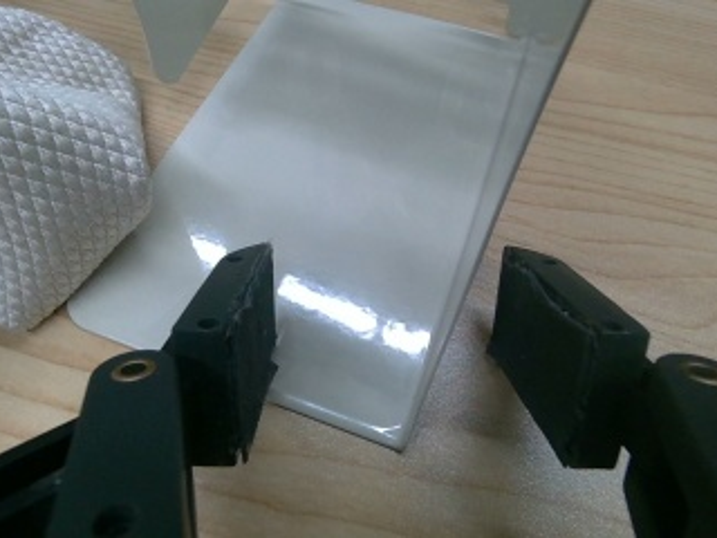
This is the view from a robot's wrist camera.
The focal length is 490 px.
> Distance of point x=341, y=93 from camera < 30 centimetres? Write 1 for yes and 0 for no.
1
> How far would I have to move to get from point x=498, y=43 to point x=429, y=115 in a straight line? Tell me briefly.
Looks like 4.2 centimetres.
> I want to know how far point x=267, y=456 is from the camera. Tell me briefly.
I'd say 9.7 centimetres.
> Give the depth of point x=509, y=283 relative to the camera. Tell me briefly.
It's about 9.0 centimetres away.
